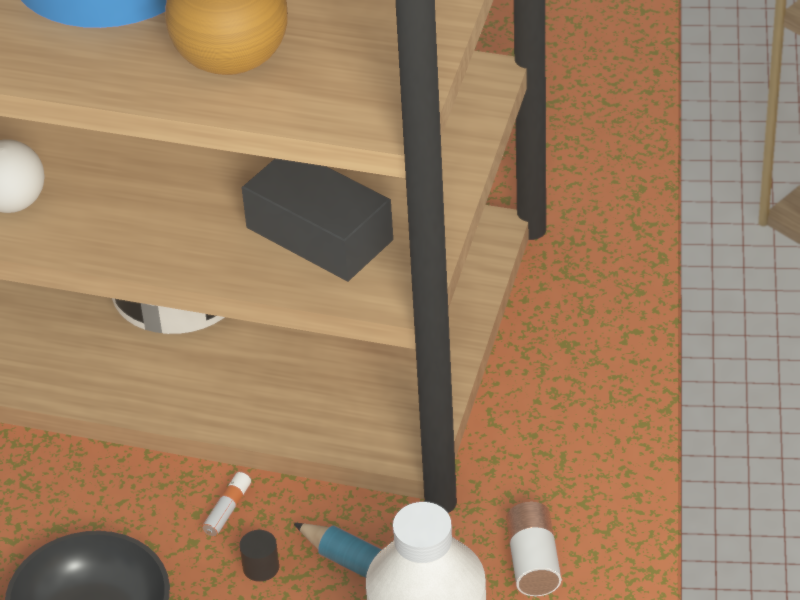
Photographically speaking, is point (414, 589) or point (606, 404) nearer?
point (414, 589)

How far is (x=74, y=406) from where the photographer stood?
5.187ft

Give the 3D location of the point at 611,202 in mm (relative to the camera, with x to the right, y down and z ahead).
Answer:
(140, -65, 1709)

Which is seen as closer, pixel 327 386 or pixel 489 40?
pixel 327 386

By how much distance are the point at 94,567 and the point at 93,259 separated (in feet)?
0.592

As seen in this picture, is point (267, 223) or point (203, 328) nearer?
point (267, 223)

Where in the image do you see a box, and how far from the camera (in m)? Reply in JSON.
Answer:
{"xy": [318, 215], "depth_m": 1.450}

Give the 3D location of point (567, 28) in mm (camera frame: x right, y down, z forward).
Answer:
(119, -194, 1835)

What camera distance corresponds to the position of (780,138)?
3.061m

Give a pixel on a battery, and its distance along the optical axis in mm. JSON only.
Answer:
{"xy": [226, 504], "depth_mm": 1529}

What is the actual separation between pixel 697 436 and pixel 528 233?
1100 mm

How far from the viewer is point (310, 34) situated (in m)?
1.410

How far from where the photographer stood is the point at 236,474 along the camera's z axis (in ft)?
5.072

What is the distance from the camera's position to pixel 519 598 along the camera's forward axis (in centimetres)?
148.3

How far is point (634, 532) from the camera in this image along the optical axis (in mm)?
1514

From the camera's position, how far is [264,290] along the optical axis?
145.9cm

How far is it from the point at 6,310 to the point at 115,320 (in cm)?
7.2

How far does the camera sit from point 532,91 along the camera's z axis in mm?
1595

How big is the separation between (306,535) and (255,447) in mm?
72
